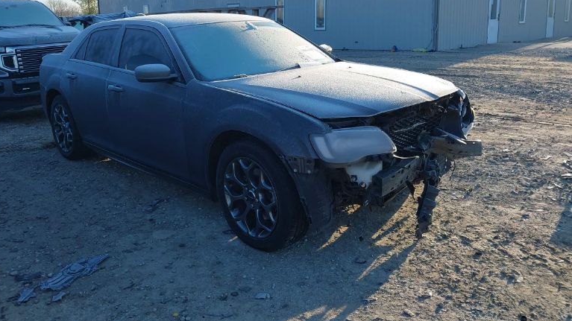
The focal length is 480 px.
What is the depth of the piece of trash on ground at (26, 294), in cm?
307.4
